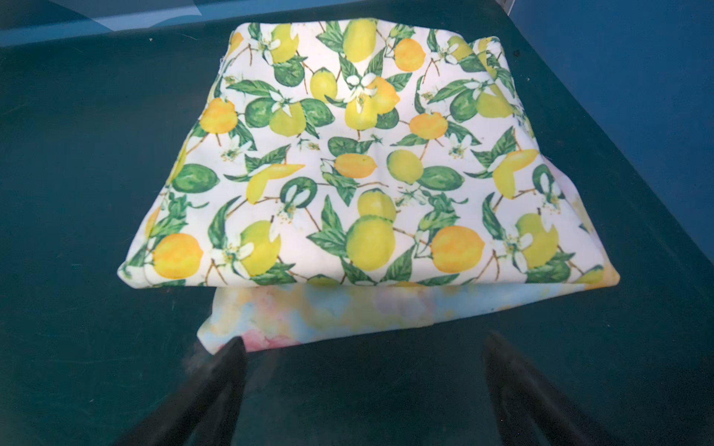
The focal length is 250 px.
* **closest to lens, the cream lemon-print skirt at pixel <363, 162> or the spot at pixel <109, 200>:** The cream lemon-print skirt at pixel <363, 162>.
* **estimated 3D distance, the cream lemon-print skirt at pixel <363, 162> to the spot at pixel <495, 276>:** 8.5 cm.
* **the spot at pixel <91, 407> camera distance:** 14.0 cm.
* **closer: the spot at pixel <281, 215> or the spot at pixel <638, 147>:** The spot at pixel <281, 215>.
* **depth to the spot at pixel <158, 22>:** 32.2 cm.
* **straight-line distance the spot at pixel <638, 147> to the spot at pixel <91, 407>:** 40.6 cm.
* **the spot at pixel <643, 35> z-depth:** 19.6 cm.
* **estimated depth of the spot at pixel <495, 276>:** 11.4 cm.
